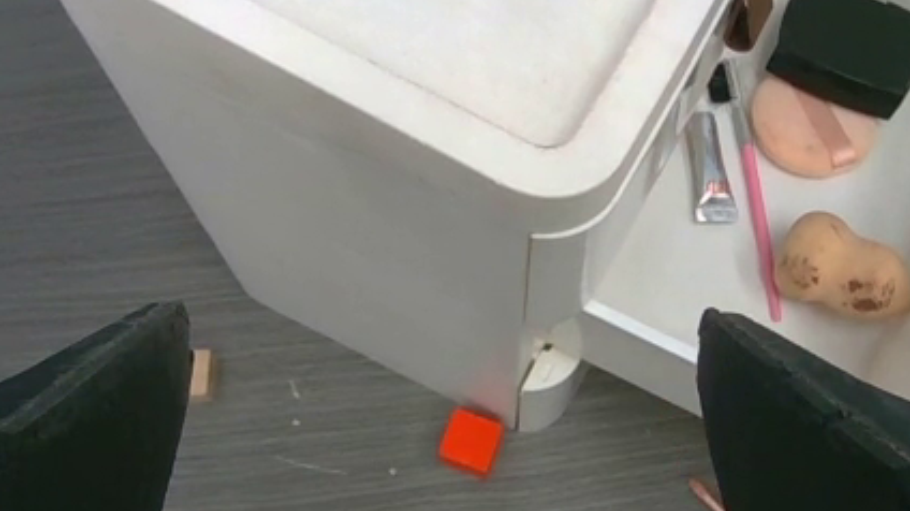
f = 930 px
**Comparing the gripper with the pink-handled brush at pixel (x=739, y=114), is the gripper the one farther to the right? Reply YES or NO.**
NO

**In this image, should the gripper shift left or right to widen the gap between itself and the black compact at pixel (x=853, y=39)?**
Left

